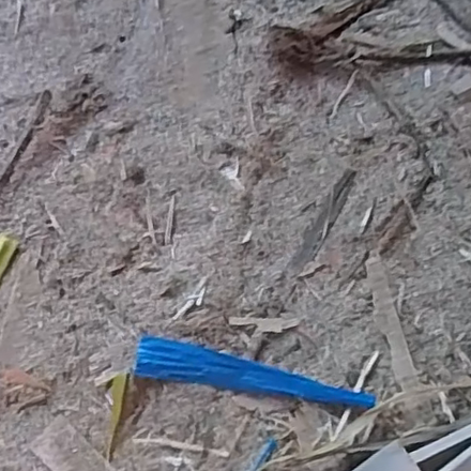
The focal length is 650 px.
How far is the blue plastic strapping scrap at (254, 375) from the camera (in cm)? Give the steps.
Endpoints: (134, 357), (375, 397)
Real span: about 18.4 cm
Span in pixels = sqrt((375 - 134)^2 + (397 - 357)^2) = 244 px
Depth = focal length * real span / span in pixels = 650 * 18.4 / 244 = 49.0 cm
